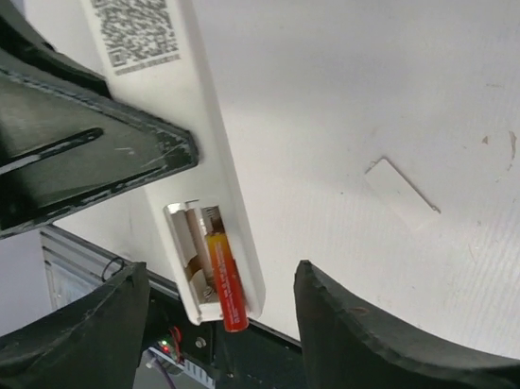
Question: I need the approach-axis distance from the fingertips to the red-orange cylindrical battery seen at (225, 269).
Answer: About 0.4in.

